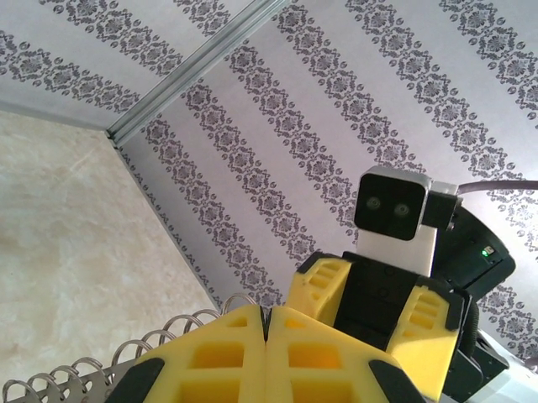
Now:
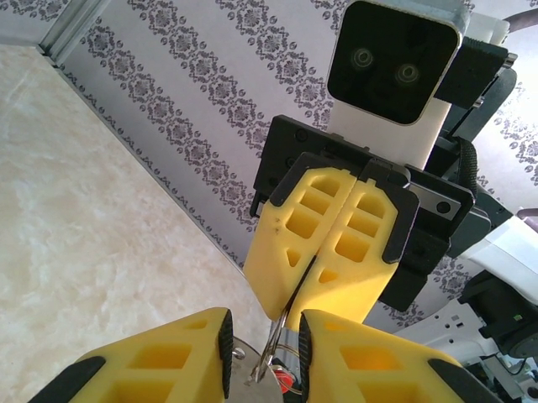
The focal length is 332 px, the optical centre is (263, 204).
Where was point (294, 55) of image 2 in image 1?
[323, 157]
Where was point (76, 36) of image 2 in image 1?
[138, 126]
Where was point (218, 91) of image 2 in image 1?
[252, 182]
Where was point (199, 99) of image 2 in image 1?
[233, 186]
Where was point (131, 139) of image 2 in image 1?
[166, 216]
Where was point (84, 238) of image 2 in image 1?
[108, 301]
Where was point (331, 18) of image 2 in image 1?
[358, 129]
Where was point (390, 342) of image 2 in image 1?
on the gripper
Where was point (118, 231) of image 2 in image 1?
[139, 299]
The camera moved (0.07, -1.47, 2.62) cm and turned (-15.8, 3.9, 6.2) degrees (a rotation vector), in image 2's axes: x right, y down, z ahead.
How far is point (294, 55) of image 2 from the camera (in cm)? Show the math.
Match in image 1: (323, 157)
Lens distortion: small
Corrected for the turn = (323, 157) rotated by (15.8, -3.9, -6.2) degrees = (293, 53)
Parallax in y = 53 − 55 = -2 px, too small to triangulate
Estimated depth ≈ 63.6 cm
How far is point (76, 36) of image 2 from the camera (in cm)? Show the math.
Match in image 1: (138, 126)
Lens distortion: small
Corrected for the turn = (138, 126) rotated by (15.8, -3.9, -6.2) degrees = (82, 34)
Parallax in x = 82 − 76 = 6 px, too small to triangulate
Estimated depth ≈ 67.4 cm
